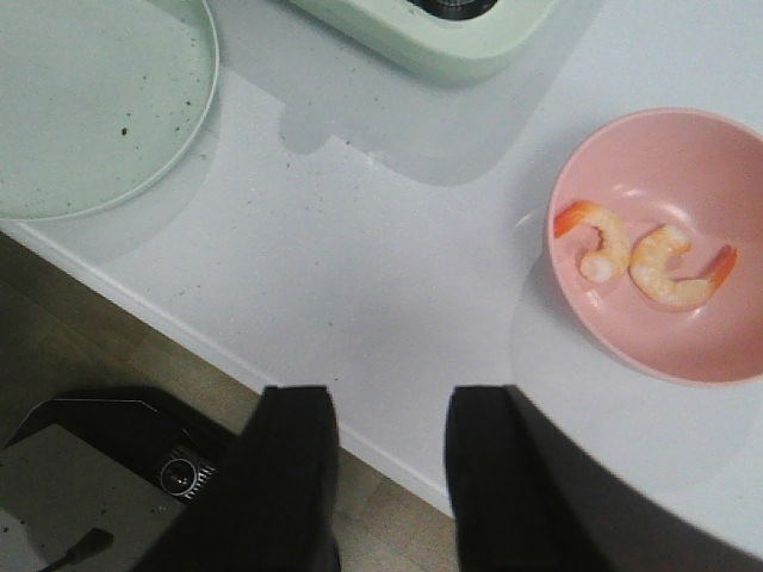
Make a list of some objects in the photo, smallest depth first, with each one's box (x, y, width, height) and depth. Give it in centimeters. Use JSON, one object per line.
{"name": "pink bowl", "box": [547, 108, 216, 273], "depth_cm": 31.2}
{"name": "cooked shrimp", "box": [554, 201, 77, 81], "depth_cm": 31.2}
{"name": "cooked shrimp", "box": [629, 225, 109, 84], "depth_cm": 31.7}
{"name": "pale green plate", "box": [0, 0, 219, 219], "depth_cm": 33.6}

